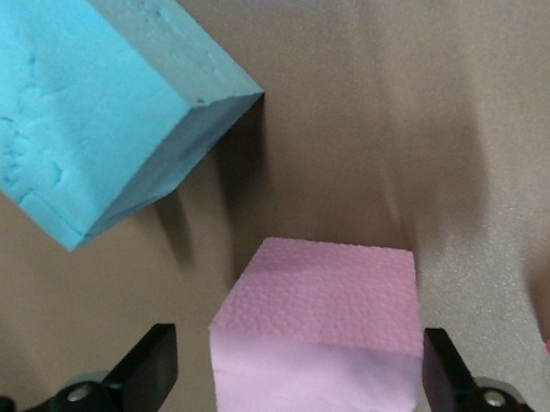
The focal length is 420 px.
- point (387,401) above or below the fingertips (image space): below
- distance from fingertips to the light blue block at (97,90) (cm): 12
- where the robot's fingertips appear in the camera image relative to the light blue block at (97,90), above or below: below
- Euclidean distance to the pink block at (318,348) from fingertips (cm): 6
